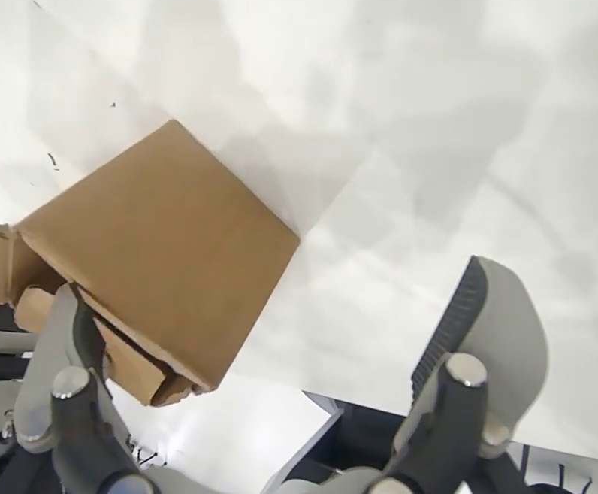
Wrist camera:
**Question:** Pixel (469, 416) and pixel (591, 28): which of them is farther from the lens?
**Answer:** pixel (591, 28)

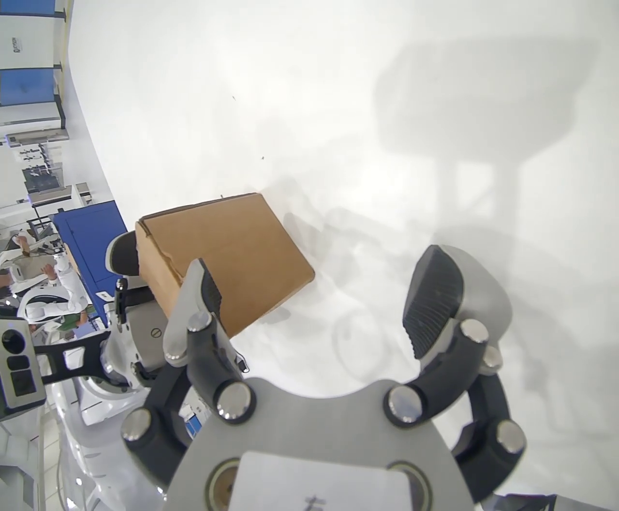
**Question:** Pixel (323, 56) and pixel (458, 324): which of them is farther from the lens?
**Answer:** pixel (323, 56)

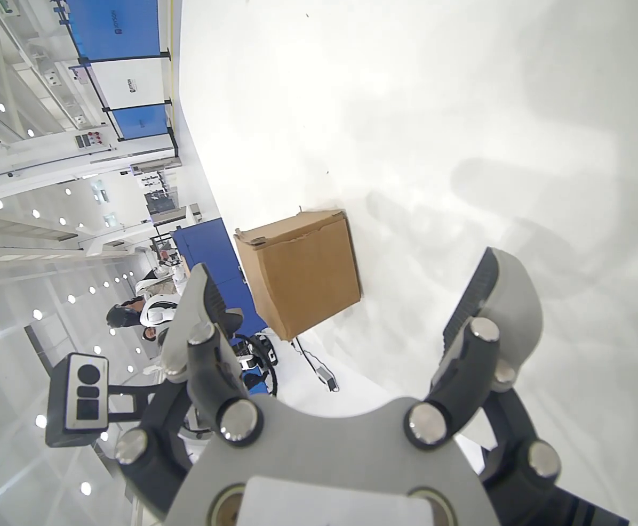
**Question:** Pixel (417, 184) and pixel (535, 14): which of them is farther from the lens?
**Answer:** pixel (417, 184)

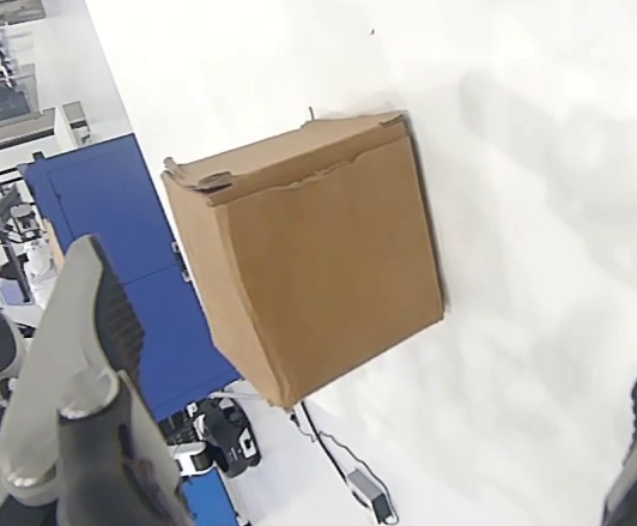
**Question:** Pixel (267, 270) and pixel (461, 421): which of them is farther from the lens?
**Answer:** pixel (461, 421)

